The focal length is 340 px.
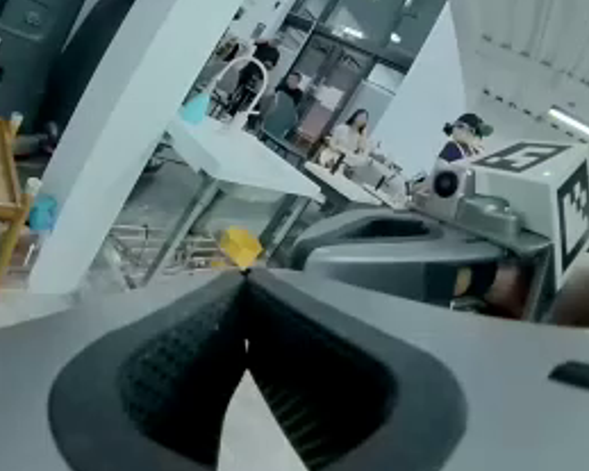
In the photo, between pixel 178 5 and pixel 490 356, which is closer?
pixel 490 356

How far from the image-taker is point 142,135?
3.145 ft

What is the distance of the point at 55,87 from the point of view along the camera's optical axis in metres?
1.135

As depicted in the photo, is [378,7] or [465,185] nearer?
[465,185]

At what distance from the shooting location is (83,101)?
931 millimetres

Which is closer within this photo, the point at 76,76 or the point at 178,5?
the point at 178,5

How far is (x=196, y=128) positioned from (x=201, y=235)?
707 millimetres

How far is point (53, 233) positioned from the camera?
0.966 meters

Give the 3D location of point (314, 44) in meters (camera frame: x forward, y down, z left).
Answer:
(5.625, -3.446, -0.462)

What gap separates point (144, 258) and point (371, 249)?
1278mm

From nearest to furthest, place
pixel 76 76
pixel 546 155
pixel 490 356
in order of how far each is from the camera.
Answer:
1. pixel 490 356
2. pixel 546 155
3. pixel 76 76

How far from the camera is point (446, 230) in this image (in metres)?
0.201

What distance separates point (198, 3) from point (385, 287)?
0.946 metres

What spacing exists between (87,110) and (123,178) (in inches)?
9.96

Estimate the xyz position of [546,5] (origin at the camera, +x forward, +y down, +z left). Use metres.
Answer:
(2.139, -1.691, -2.223)

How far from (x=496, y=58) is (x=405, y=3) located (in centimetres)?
270.5

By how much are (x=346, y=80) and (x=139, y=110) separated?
5520mm

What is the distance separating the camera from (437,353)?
66mm

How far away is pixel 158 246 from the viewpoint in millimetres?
1386

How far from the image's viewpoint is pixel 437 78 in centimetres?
495.7

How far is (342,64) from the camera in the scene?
5647 mm

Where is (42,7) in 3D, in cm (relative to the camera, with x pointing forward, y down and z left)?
(71.9, -65.2, 78.9)

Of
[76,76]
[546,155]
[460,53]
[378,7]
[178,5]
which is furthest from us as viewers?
[378,7]
